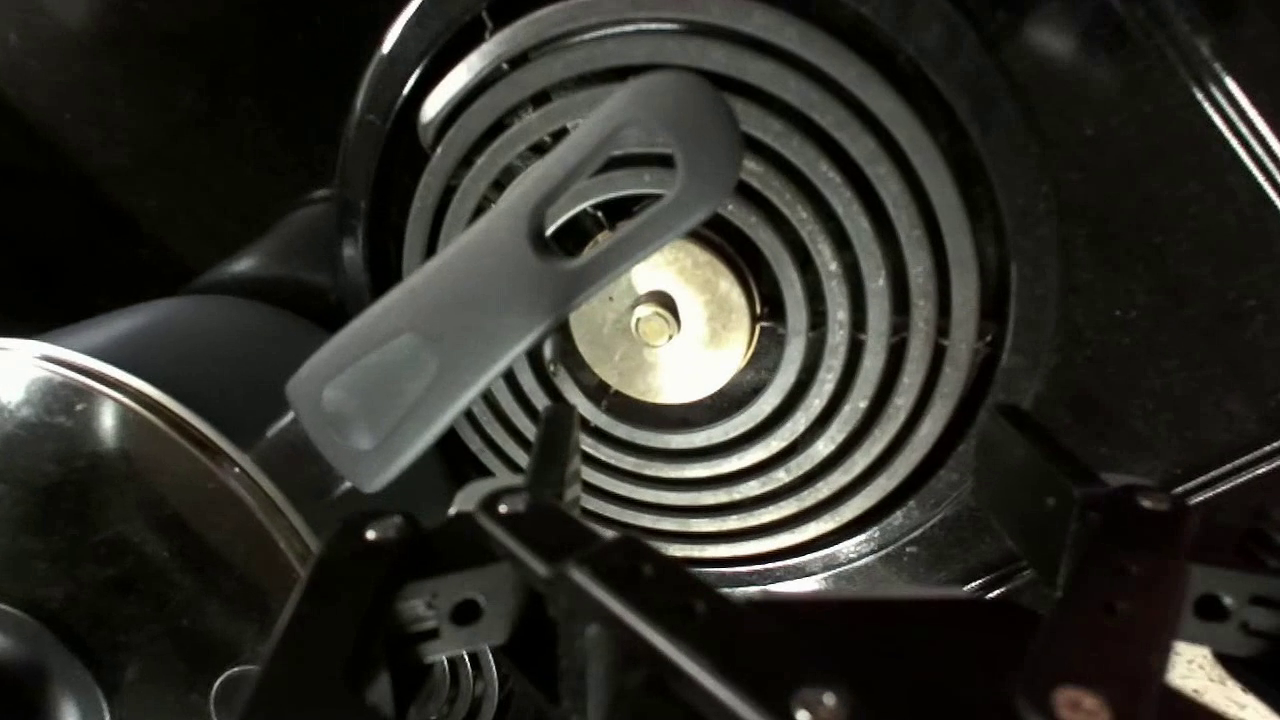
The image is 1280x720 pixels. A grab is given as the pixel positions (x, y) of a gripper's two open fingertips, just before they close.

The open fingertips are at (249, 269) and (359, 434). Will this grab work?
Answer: No

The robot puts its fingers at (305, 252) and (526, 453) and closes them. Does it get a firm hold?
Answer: Yes

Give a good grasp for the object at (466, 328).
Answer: [[437, 192], [585, 349]]

